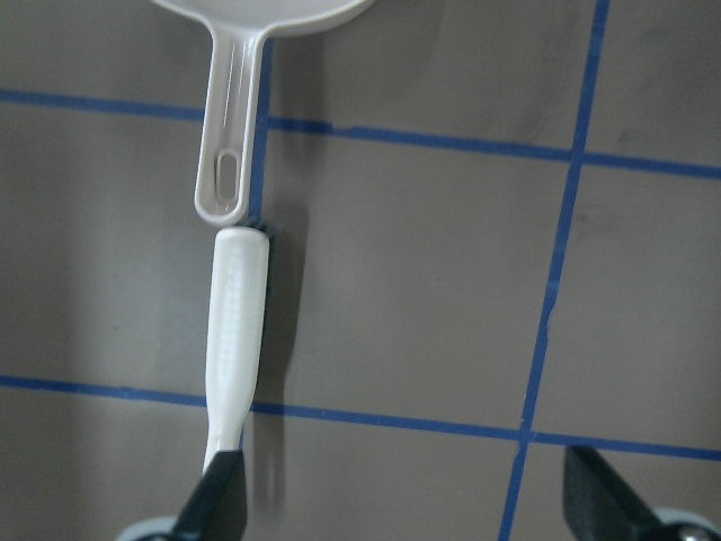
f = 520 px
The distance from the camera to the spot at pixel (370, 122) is 398 mm.
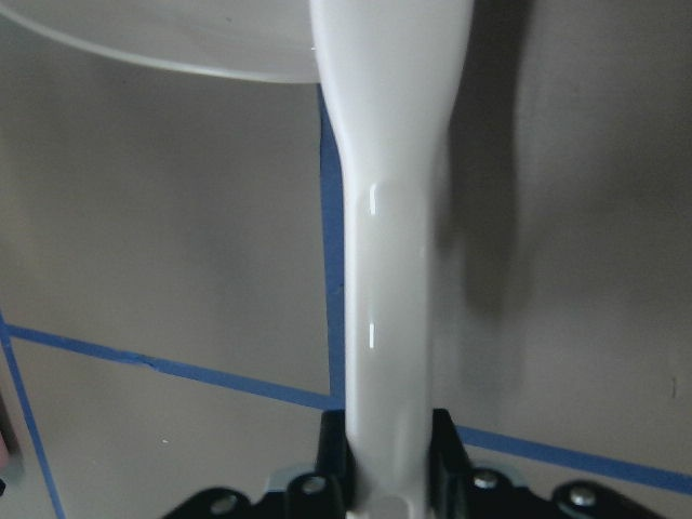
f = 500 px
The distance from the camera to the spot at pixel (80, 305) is 291 mm.
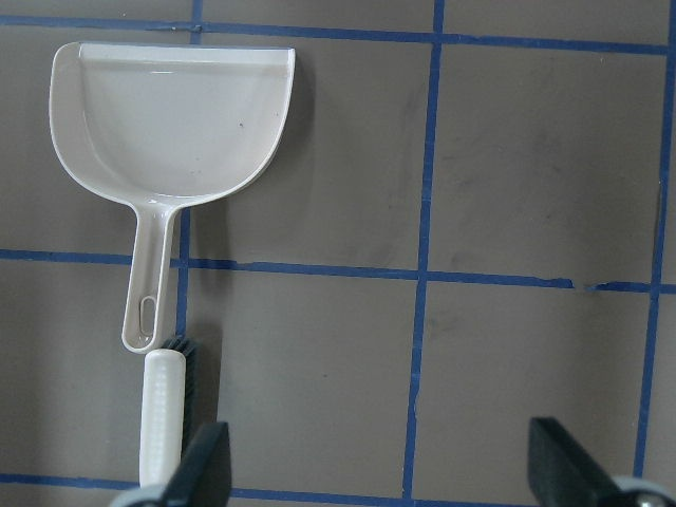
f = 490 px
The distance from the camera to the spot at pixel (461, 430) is 503 mm.
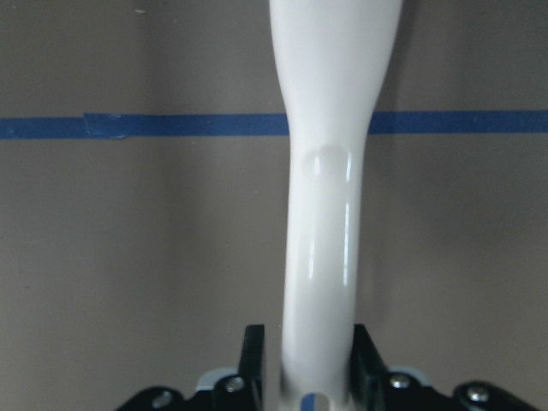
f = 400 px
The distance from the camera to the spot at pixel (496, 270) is 203 mm.
